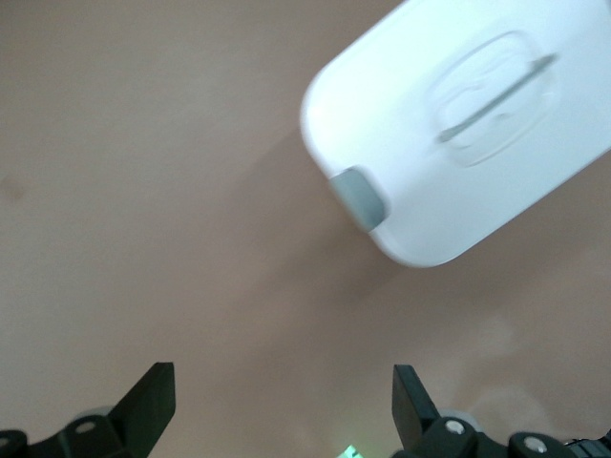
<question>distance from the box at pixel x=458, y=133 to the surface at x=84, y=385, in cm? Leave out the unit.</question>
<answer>62.7</answer>
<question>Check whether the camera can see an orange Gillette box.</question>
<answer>No</answer>
